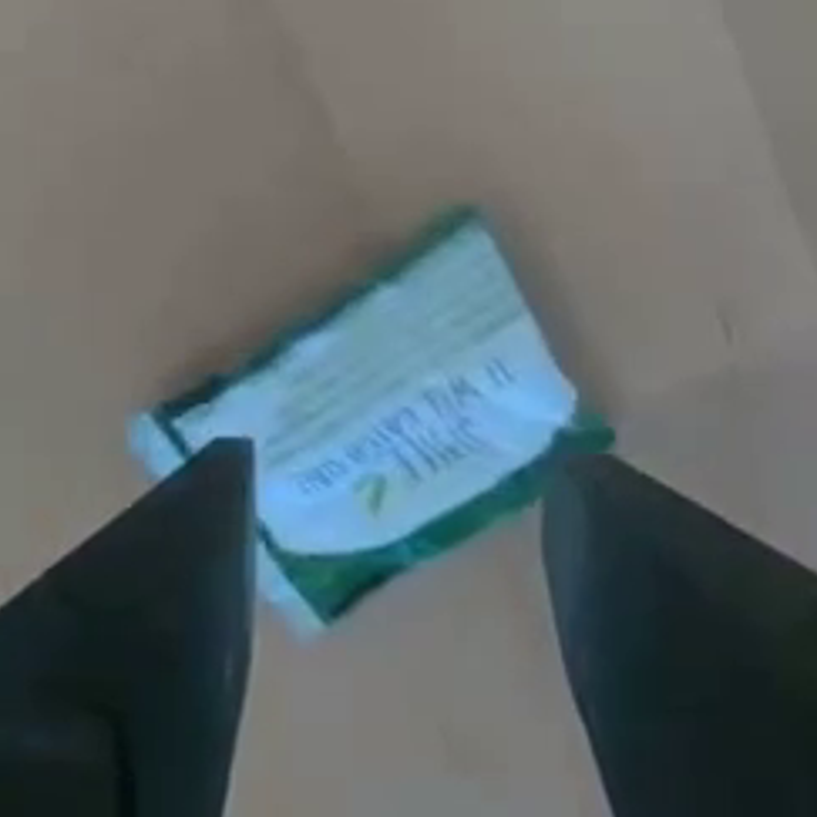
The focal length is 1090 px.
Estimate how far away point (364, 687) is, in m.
0.15
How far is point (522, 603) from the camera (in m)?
0.14
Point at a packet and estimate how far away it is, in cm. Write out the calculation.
Pixel: (374, 415)
Edge pixels: (307, 331), (446, 546)
Apparent size = √((446 - 307)² + (546 - 331)²) = 256 px
Physical size ≈ 3.3 cm
Depth = focal length · physical size / apparent size = 1090 · 3.3 / 256 = 14.1 cm
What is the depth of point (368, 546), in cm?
13.8
